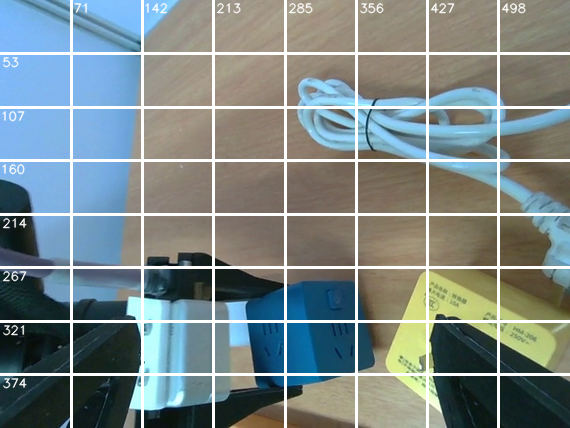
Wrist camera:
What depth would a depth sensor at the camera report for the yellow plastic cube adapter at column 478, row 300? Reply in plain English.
In camera coordinates, the yellow plastic cube adapter at column 478, row 300 has a depth of 15 centimeters.

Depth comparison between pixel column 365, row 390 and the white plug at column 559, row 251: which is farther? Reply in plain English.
Between pixel column 365, row 390 and the white plug at column 559, row 251, the object deeper in the scene is pixel column 365, row 390.

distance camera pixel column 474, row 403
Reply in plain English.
Relative to the camera, pixel column 474, row 403 sits at a depth of 8 centimeters.

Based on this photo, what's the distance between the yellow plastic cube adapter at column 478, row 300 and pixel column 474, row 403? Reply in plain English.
From the yellow plastic cube adapter at column 478, row 300 to pixel column 474, row 403 it is 9 centimeters.

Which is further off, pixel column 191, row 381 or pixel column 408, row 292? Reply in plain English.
Comparing pixel column 191, row 381 with pixel column 408, row 292, the object at greater depth is pixel column 408, row 292.

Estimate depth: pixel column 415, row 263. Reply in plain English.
In this image, the depth of pixel column 415, row 263 is roughly 24 centimeters.

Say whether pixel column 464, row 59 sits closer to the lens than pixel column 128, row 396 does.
No

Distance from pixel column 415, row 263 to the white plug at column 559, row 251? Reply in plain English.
As the crow flies, the white plug at column 559, row 251 to pixel column 415, row 263 is 9 centimeters.

